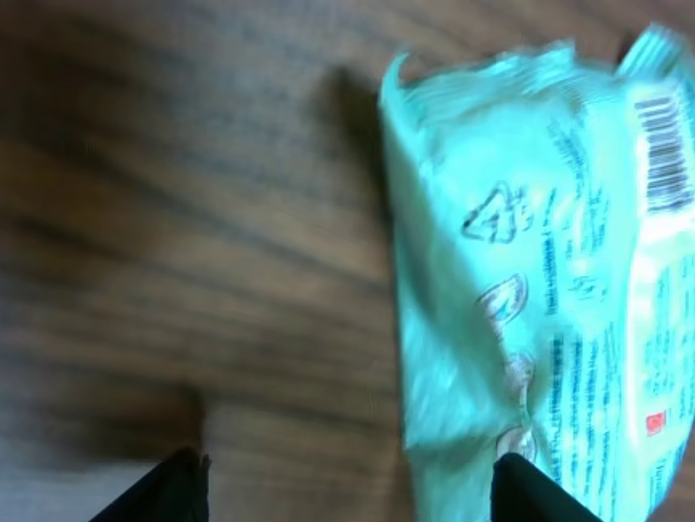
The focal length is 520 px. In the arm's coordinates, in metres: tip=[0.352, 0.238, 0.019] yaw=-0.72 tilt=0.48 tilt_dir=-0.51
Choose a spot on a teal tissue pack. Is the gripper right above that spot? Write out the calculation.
Teal tissue pack: pixel (551, 153)
Where the gripper would land: (313, 412)
Gap right in the picture ≈ 0.036 m
Gap up in the picture ≈ 0.056 m
Picture right, in the arm's axes = (cos(yaw), sin(yaw)) = (cos(-0.72), sin(-0.72)) = (0.752, -0.659)
Picture up, in the arm's axes = (-sin(yaw), cos(yaw)) = (0.659, 0.752)
Move = gap right · picture right + gap up · picture up = 0.036 · (0.752, -0.659) + 0.056 · (0.659, 0.752) = (0.064, 0.018) m
Goal = tip + move = (0.352, 0.238) + (0.064, 0.018) = (0.416, 0.256) m
Distance to move = √(0.064² + 0.018²) = 0.066 m
Lined up (within 0.02 m)? 0.066 ≥ 0.02, so no
